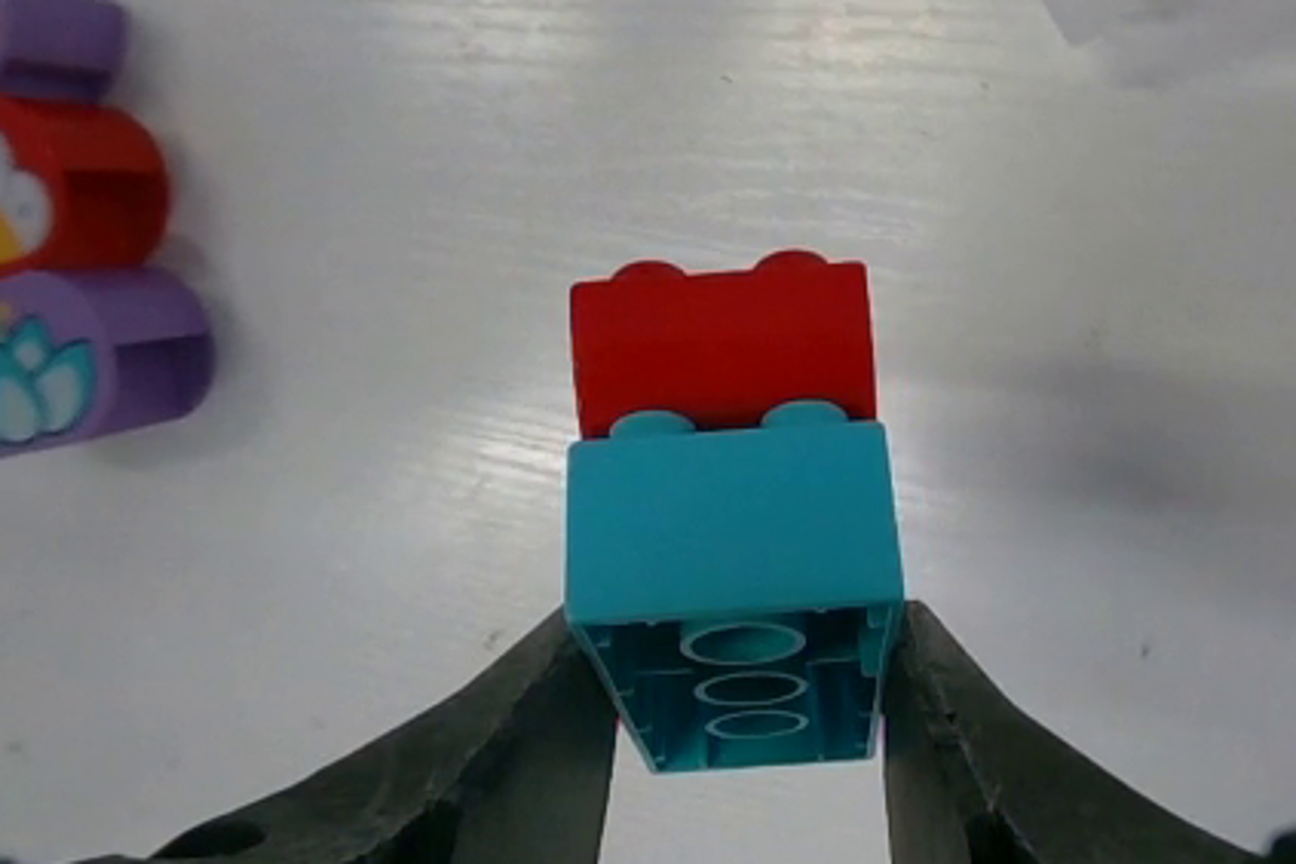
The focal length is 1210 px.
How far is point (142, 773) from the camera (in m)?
0.323
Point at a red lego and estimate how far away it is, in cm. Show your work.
Pixel: (718, 347)
Endpoints: (573, 353), (872, 333)
Size in the image = √((872 − 573)² + (353 − 333)²) = 300 px
True size ≈ 3.1 cm
Depth = focal length × true size ÷ size in the image = 1210 × 3.1 ÷ 300 = 12.5 cm
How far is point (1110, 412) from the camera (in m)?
0.232
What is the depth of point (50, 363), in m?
0.263
